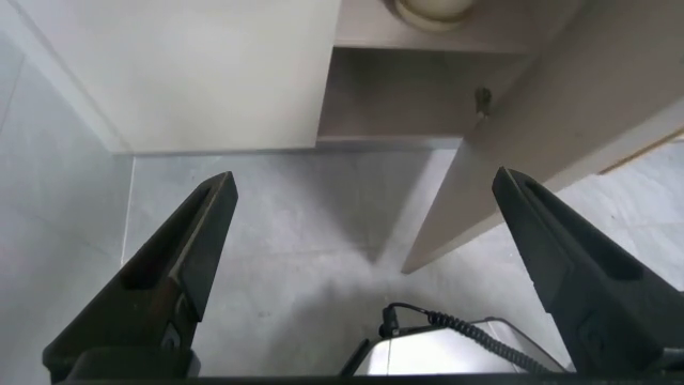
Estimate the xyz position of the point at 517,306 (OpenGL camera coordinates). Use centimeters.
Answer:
(46.1, -27.5, -88.0)

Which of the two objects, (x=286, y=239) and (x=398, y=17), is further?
(x=286, y=239)

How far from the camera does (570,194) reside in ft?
3.536

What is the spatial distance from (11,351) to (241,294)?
1.271 ft

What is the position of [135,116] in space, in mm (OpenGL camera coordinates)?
(-374, 154, -622)

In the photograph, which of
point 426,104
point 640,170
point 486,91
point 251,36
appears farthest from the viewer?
point 640,170

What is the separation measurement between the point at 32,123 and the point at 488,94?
0.809 meters

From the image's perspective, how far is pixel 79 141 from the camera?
598mm

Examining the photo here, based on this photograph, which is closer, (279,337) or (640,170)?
(279,337)

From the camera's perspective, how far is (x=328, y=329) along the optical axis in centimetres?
76.3

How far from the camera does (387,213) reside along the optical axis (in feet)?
2.934

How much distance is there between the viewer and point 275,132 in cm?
73.5

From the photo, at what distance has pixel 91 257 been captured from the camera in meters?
0.631

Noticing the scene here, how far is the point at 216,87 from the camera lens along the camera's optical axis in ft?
1.923

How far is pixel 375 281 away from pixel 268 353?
0.937 feet

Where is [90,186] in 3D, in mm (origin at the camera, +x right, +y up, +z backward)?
(-463, 25, -629)

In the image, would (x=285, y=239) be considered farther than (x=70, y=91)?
Yes

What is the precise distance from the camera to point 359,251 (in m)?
0.844

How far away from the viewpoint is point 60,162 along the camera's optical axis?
1.785ft

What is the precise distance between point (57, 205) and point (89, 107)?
17.7 cm

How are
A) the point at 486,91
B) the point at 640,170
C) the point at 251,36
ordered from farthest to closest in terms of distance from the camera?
the point at 640,170 → the point at 486,91 → the point at 251,36

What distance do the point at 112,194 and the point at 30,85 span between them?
0.911 feet

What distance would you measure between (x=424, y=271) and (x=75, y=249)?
72.3cm
